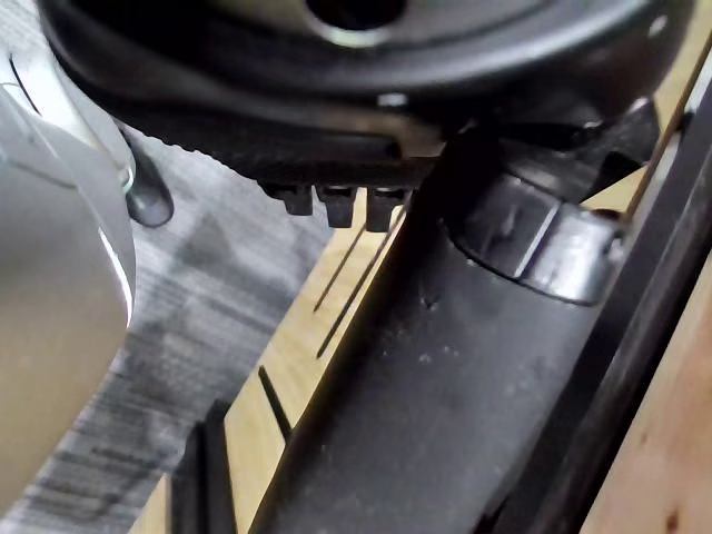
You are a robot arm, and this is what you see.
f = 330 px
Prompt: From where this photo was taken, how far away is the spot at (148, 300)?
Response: I'd say 23.9 inches.

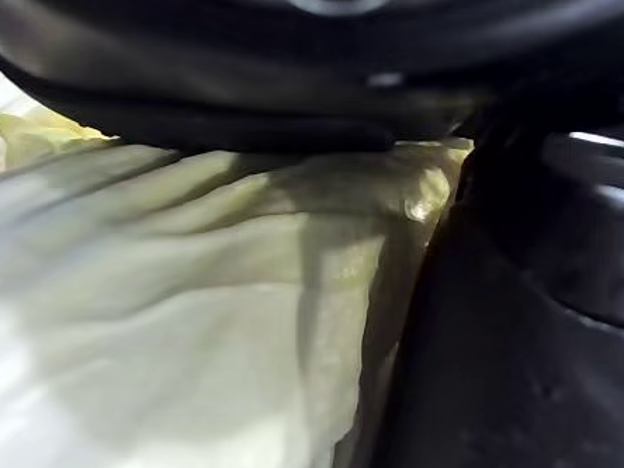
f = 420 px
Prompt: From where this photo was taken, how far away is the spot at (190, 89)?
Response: I'd say 2.2 inches.

